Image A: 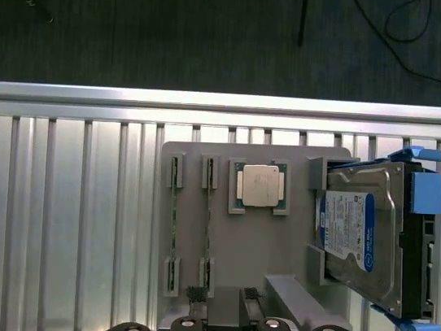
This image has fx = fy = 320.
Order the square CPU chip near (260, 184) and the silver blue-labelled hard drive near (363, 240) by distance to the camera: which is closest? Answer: The silver blue-labelled hard drive.
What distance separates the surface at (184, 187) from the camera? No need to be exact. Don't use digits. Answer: Fourteen inches.
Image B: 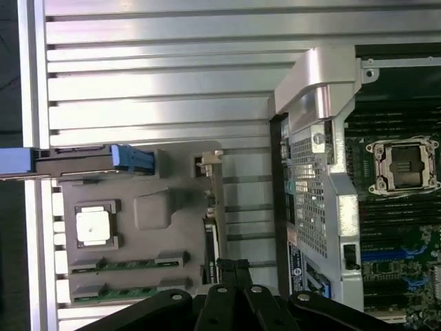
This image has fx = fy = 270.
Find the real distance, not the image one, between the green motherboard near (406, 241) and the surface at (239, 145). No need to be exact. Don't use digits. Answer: Ten inches.
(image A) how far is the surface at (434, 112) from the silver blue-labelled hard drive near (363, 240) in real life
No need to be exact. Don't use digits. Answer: Nine inches.
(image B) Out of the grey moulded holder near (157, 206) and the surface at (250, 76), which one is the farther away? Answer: The surface at (250, 76).
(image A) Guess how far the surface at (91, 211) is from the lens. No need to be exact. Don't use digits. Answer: Thirteen inches.
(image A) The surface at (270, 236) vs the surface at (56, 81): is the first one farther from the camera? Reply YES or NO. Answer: NO.
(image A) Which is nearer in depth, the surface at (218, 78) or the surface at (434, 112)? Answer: The surface at (434, 112).
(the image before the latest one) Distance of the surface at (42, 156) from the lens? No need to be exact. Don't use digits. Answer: Thirteen inches.
